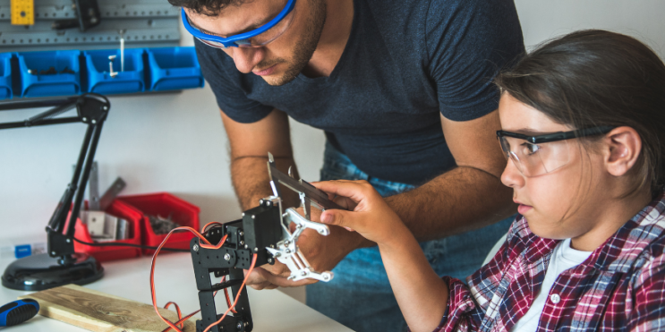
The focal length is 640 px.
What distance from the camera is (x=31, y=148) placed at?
6.40 feet

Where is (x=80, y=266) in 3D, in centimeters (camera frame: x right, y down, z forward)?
(-67, 27, 164)

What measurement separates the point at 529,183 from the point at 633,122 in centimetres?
18

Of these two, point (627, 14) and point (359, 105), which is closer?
point (359, 105)

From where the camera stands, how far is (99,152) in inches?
80.5

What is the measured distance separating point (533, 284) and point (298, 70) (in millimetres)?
626

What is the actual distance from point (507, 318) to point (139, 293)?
0.87 m

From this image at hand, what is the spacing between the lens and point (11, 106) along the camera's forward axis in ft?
5.27

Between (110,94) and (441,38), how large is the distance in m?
1.04

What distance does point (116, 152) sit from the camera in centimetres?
207

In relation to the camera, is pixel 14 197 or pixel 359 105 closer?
pixel 359 105

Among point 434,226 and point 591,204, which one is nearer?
point 591,204

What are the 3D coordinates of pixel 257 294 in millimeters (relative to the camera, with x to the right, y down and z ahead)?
(-180, 309, 1512)

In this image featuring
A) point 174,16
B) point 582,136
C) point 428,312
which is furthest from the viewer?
point 174,16

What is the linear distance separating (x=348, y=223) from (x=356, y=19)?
0.56 metres

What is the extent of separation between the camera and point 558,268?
4.00 ft

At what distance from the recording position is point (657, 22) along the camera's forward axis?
118 inches

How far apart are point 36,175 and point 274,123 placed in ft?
2.64

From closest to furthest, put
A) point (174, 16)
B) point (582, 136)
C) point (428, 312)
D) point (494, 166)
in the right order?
point (582, 136)
point (428, 312)
point (494, 166)
point (174, 16)

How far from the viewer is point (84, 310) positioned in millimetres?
1330

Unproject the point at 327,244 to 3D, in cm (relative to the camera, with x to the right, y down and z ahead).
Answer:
(-1, 16, 131)

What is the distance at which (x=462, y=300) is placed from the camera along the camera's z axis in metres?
1.28

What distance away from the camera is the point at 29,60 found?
183 cm
